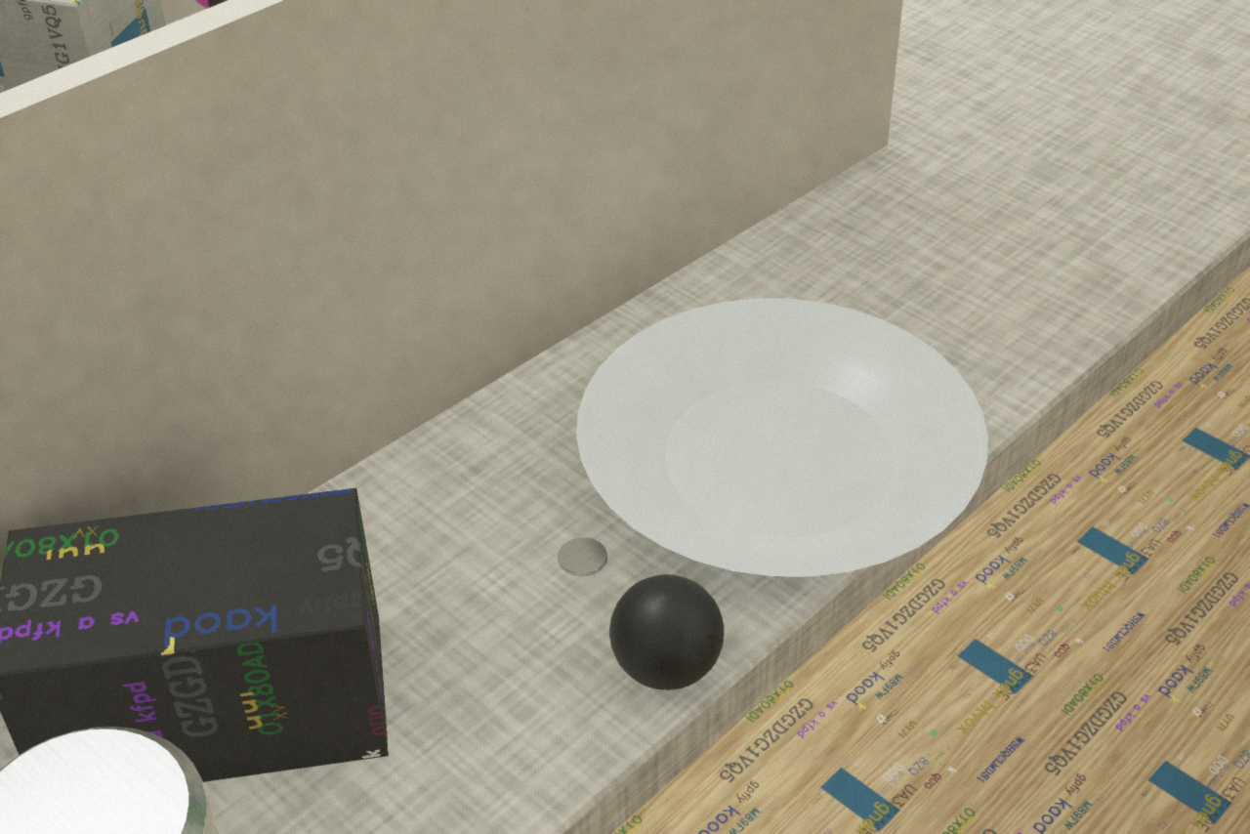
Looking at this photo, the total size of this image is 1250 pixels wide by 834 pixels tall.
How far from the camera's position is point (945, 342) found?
77.4 centimetres

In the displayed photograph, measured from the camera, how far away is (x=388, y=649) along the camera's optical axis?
0.64m

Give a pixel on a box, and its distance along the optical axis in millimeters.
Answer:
[200, 633], 554 millimeters

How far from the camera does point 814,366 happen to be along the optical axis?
75.0cm

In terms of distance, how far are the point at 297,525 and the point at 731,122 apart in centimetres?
31.5

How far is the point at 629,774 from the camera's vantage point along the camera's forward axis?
599 millimetres

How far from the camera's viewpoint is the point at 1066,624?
172.3cm

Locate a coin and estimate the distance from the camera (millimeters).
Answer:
(582, 557), 673 millimeters

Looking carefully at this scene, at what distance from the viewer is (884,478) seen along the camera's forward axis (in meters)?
0.70

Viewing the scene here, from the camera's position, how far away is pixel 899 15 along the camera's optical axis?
2.768 ft

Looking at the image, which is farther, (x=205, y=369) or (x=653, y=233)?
(x=653, y=233)

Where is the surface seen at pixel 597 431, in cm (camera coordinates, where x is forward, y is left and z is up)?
(70.4, 1.2, -0.6)

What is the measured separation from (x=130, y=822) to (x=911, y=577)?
4.608ft

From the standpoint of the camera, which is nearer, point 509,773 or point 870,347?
point 509,773

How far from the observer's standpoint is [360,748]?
598mm

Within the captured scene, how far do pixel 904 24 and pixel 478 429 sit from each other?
16.64 inches

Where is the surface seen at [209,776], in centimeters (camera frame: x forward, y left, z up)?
(59.5, 14.9, -12.9)

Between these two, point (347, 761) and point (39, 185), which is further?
point (347, 761)

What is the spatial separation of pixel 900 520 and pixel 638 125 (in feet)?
0.70
